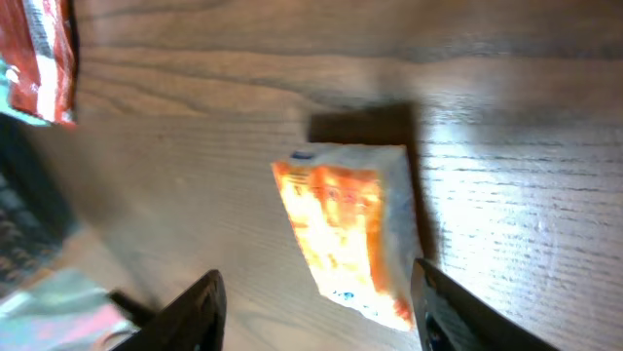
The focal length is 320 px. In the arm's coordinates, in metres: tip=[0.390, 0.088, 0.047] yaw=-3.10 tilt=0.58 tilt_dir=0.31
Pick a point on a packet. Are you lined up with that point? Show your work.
Packet: pixel (343, 181)
Spot straight below the gripper: (355, 227)
Gap right in the picture ~ -0.007 m
Gap up in the picture ~ 0.017 m
Picture right, in the arm's axes = (cos(yaw), sin(yaw)) = (cos(-3.10), sin(-3.10)) = (-0.999, -0.042)
Picture up, in the arm's axes = (-sin(yaw), cos(yaw)) = (0.042, -0.999)
Move = gap right * picture right + gap up * picture up = -0.007 * (-0.999, -0.042) + 0.017 * (0.042, -0.999) = (0.008, -0.017) m
New position = tip + move = (0.390, 0.088) + (0.008, -0.017) = (0.398, 0.071) m
Length of the move = sqrt(0.008**2 + (-0.017)**2) = 0.019 m
Lined up (within 0.02 m)? 0.019 < 0.02, so yes
